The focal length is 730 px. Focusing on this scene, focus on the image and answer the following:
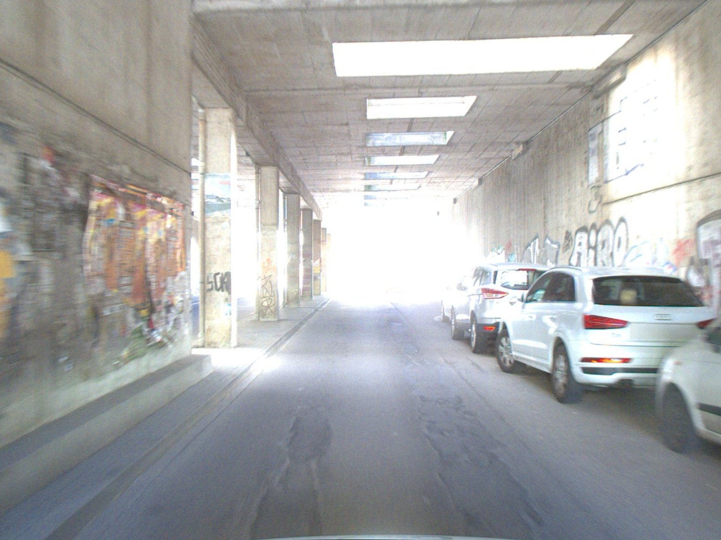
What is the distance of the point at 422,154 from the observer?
22.2 metres

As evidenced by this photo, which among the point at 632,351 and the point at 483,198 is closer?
the point at 632,351

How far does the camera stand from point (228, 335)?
13156 millimetres

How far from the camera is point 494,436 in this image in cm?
684

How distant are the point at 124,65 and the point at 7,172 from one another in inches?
105

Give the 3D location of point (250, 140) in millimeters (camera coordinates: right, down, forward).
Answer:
(-2439, -2748, 16174)

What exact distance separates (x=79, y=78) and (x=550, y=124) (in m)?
14.7

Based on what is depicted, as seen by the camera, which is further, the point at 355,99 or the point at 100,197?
the point at 355,99

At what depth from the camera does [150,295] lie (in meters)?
7.79

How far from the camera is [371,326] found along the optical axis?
2034 centimetres

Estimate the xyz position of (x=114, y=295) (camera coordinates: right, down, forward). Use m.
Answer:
(-2.26, 0.22, 6.68)

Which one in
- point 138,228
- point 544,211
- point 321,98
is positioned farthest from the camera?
point 544,211

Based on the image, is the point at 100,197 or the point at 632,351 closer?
the point at 100,197

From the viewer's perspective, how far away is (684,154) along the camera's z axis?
36.0ft

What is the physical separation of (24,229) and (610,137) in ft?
39.1

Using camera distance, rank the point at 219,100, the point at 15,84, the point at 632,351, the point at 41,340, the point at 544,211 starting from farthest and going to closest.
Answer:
the point at 544,211, the point at 219,100, the point at 632,351, the point at 41,340, the point at 15,84

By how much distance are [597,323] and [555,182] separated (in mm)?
10544

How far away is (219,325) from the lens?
43.1 ft

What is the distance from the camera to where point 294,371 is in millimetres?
11099

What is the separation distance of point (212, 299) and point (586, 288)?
7003mm

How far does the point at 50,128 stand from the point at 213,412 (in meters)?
3.62

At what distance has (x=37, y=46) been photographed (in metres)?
5.00

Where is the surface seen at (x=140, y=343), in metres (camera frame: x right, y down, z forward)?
(-2.27, 0.72, 7.51)
